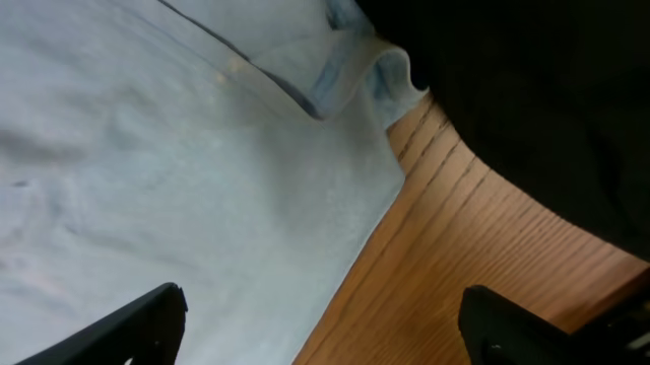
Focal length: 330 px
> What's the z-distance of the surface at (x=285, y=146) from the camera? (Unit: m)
About 0.146 metres
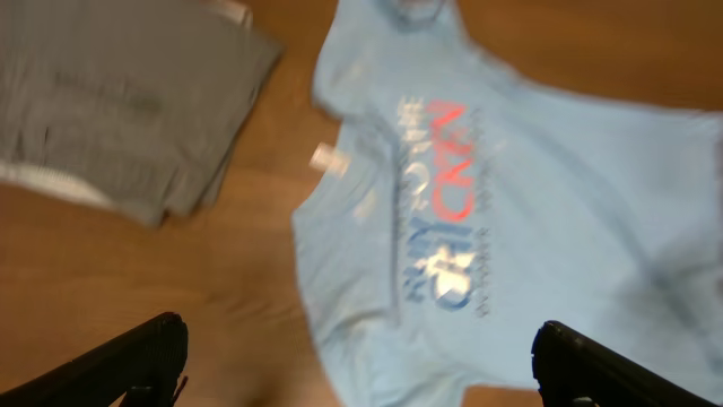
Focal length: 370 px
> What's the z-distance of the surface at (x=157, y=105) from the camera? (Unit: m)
About 0.419 metres
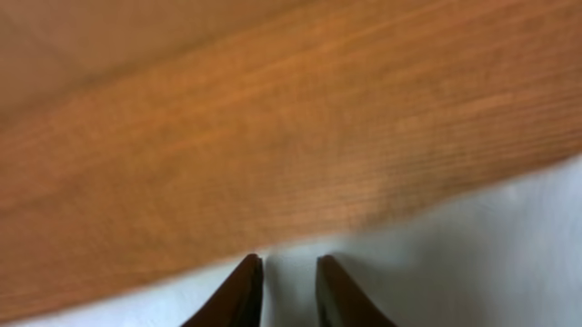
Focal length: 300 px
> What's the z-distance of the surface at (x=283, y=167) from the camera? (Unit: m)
About 0.130 metres
